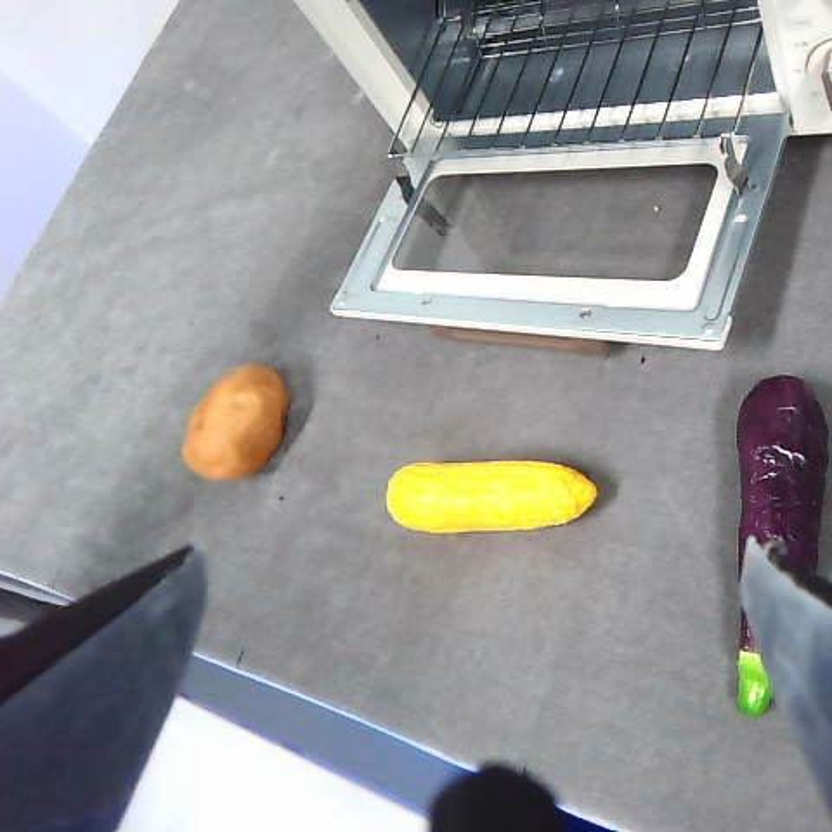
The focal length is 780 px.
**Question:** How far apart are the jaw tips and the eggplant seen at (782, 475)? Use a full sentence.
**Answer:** The straight-line distance between the gripper tips and the eggplant seen at (782, 475) is 28.7 centimetres.

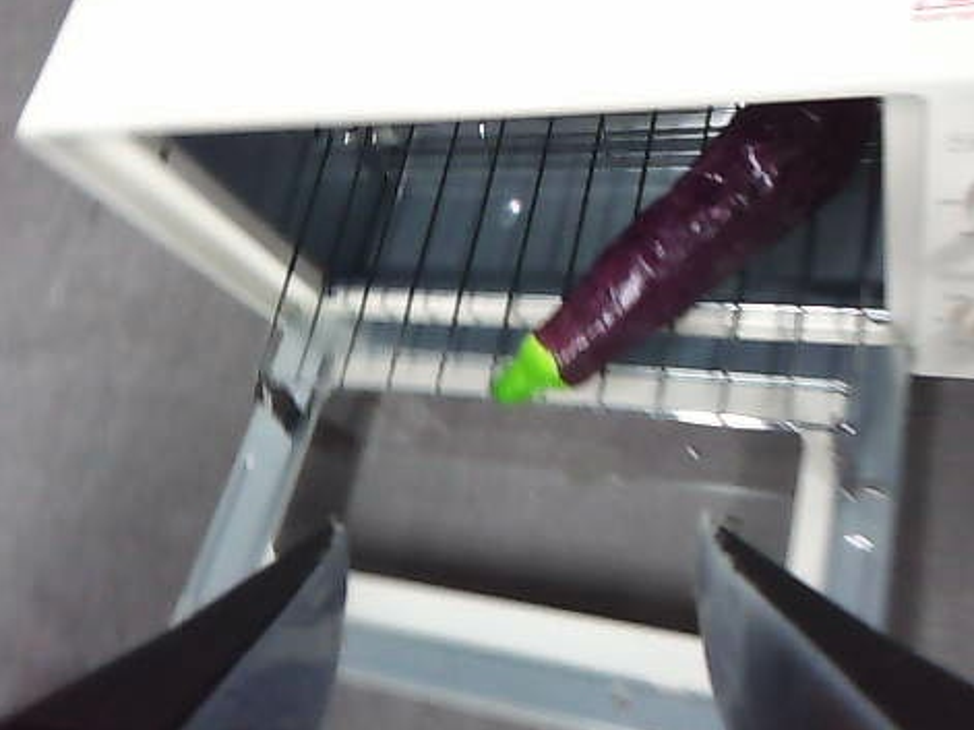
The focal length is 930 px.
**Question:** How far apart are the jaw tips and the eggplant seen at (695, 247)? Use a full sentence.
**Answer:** The straight-line distance between the gripper tips and the eggplant seen at (695, 247) is 21.1 centimetres.

